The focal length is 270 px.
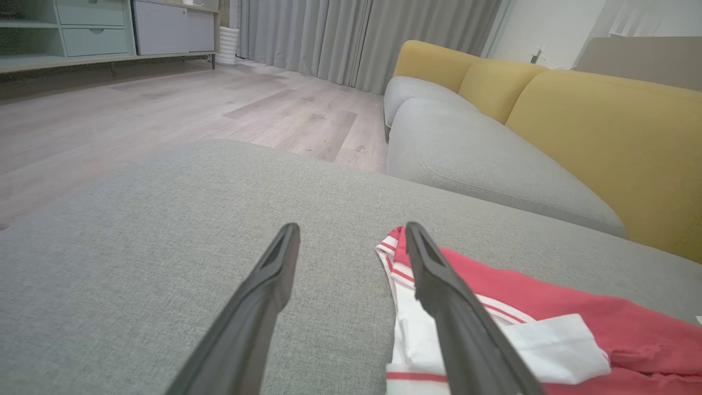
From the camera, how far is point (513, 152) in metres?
0.793

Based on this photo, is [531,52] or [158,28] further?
[531,52]

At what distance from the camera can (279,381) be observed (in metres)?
0.157

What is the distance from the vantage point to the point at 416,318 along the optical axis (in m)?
0.188

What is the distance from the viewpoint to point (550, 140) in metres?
1.083

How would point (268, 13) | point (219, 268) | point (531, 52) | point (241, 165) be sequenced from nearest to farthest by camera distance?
point (219, 268)
point (241, 165)
point (531, 52)
point (268, 13)

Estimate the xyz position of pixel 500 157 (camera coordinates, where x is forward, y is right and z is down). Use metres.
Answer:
(0.716, 0.405, -0.140)

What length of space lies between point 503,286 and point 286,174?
0.285m

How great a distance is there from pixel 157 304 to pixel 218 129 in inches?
55.14

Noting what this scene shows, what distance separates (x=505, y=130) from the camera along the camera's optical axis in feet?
3.814

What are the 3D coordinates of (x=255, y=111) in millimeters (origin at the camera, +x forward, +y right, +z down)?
(1760, -628, -647)

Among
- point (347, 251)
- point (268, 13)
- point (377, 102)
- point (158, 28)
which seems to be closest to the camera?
point (347, 251)

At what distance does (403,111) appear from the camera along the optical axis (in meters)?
1.338

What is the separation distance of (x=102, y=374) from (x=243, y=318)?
151 millimetres

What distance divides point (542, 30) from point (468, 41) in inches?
52.16

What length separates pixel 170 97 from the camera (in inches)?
64.08

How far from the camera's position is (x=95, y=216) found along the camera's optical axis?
0.779 feet

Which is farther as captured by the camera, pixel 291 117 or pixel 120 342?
pixel 291 117

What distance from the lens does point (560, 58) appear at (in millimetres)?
1653

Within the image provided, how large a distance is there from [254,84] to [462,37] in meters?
2.457

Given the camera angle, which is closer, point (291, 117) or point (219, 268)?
point (219, 268)

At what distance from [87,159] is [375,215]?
1163 millimetres

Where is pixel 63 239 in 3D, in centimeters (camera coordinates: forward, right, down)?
(20.9, -23.7, 2.5)
